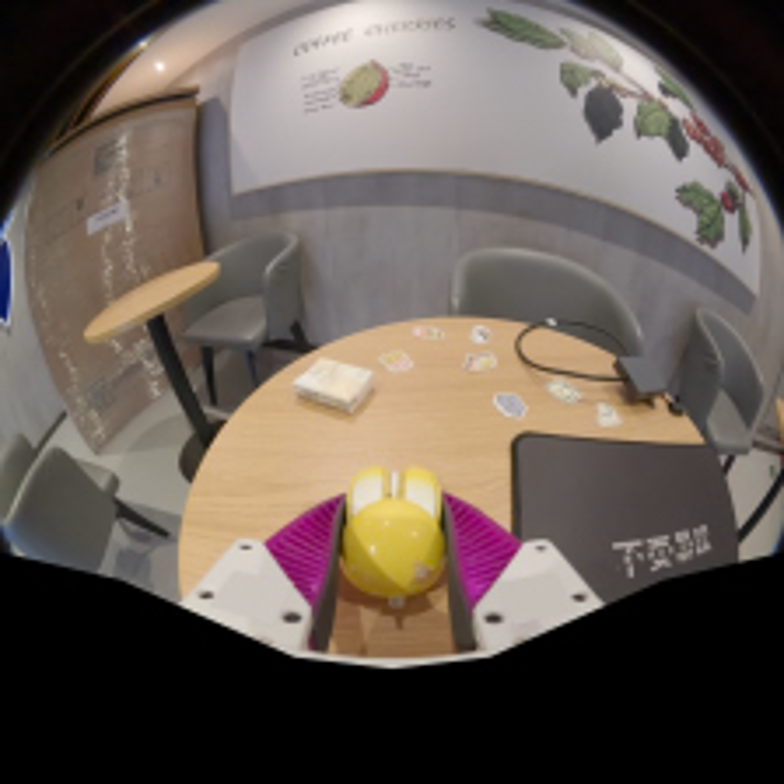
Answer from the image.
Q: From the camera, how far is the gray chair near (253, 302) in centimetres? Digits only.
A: 146.6
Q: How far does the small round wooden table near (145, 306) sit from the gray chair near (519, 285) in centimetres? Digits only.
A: 115.4
